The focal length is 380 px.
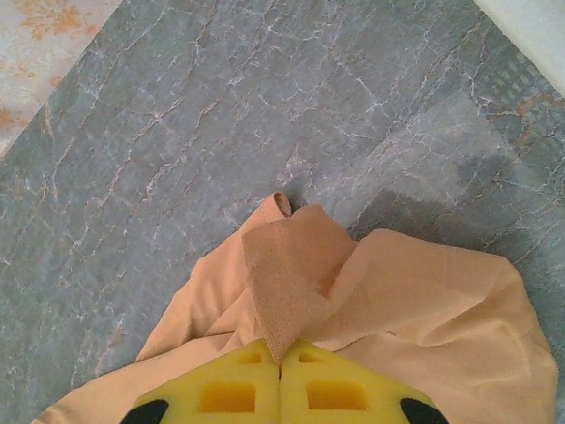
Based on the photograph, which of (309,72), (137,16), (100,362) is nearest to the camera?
(309,72)

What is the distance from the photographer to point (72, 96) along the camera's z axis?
37.1cm

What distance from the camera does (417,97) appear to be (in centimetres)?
22.7

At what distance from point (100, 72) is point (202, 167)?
0.149 metres

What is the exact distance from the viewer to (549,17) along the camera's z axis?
11.0 centimetres

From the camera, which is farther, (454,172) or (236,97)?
(236,97)

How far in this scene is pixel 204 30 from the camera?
292 millimetres

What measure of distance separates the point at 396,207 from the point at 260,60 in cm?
14.2

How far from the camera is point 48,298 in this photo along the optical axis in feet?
1.381

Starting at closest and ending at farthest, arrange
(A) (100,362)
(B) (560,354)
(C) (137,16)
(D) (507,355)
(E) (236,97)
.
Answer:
(D) (507,355) < (B) (560,354) < (E) (236,97) < (C) (137,16) < (A) (100,362)

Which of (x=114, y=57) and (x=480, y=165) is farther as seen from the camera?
(x=114, y=57)

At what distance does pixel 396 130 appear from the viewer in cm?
23.4

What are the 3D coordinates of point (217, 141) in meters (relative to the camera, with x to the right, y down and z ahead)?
(-0.051, -0.055, 0.297)

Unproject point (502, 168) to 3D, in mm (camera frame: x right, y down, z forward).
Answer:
(123, -24, 210)

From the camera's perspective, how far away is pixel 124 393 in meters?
0.360

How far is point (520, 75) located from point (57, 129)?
0.404 metres

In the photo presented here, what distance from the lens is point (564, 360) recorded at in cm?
20.5

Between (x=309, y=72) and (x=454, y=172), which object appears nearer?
(x=454, y=172)

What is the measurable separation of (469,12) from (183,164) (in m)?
0.226

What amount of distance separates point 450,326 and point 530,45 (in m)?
0.117

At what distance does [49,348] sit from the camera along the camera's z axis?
1.412ft

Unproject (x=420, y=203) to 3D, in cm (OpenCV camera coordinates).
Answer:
(8.4, -0.5, 23.2)

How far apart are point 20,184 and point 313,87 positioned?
0.365 meters
